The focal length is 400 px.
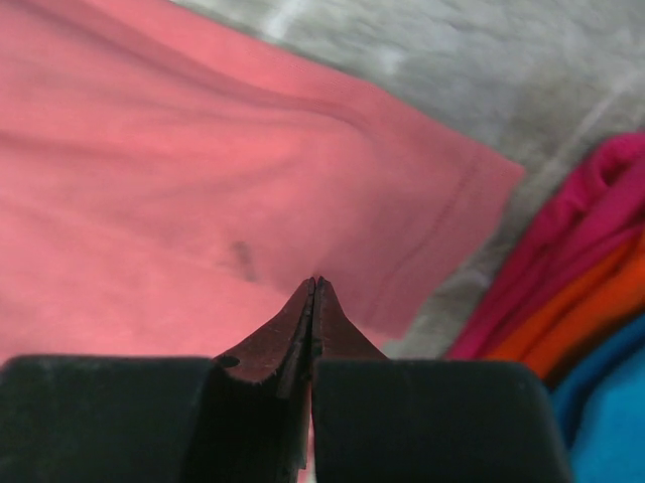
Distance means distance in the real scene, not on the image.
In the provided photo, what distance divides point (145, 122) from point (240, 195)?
0.038 metres

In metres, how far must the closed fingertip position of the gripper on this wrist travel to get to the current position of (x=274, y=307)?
0.025

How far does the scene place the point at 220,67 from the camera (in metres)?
0.124

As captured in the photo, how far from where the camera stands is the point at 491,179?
0.507 ft

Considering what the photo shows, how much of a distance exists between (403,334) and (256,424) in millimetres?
142

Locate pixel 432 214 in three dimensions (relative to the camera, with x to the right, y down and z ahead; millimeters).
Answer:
(40, -10, 157)

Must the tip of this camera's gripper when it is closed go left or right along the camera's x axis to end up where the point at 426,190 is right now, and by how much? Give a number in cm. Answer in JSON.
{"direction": "right", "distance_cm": 4.2}

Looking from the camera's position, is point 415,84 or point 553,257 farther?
point 553,257

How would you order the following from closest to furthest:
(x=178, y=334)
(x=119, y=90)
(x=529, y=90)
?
1. (x=119, y=90)
2. (x=529, y=90)
3. (x=178, y=334)

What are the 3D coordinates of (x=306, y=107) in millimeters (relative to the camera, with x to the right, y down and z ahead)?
(-8, -45, 133)

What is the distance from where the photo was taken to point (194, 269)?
15.1cm

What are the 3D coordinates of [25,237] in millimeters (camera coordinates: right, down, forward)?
(-108, -1, 139)

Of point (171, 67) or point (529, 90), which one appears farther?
point (529, 90)

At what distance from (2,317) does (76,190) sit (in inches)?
2.53

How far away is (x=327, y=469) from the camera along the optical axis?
2.8 cm

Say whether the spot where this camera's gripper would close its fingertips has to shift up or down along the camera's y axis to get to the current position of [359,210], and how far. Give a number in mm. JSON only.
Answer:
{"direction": "up", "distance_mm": 30}

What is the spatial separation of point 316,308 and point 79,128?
94mm

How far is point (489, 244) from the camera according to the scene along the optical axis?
0.556ft

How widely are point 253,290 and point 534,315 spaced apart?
0.111 m

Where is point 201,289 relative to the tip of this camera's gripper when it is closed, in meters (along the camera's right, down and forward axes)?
(-0.046, 0.001, 0.006)

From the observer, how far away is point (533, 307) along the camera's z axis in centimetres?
15.8

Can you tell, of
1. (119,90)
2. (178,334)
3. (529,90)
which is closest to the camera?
(119,90)

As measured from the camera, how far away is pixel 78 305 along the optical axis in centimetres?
15.3

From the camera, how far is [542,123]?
14.8 centimetres

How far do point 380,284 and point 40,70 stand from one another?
138 millimetres

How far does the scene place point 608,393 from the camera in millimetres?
125
